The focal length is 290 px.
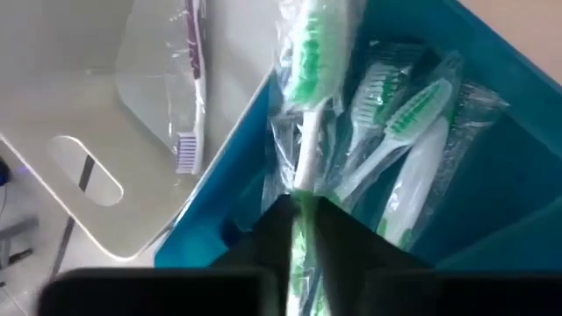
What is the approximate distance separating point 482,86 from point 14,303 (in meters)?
4.13

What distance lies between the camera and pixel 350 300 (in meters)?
0.07

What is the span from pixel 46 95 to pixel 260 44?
144 mm

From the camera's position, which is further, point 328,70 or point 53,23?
point 53,23

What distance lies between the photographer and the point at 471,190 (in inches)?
5.33

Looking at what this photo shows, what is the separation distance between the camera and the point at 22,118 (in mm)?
172

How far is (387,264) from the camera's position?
0.06 meters

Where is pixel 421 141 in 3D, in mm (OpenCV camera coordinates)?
(58, -8, 117)

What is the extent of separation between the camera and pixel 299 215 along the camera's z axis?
9.6 cm

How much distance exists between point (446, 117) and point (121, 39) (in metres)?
0.21

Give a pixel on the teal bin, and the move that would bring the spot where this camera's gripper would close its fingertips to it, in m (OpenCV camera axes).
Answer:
[492, 158], offset (0.085, -0.020, 0.018)

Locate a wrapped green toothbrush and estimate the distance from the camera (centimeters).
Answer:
[309,92], 8.5 centimeters

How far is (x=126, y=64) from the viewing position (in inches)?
8.16

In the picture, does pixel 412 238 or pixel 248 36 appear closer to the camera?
pixel 412 238

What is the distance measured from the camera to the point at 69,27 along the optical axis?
17.1cm

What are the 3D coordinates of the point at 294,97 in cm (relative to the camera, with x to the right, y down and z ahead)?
(0.4, -1.9, 8.6)

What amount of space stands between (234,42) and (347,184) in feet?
0.34

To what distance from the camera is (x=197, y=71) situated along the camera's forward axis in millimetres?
175

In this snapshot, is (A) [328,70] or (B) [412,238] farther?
(B) [412,238]
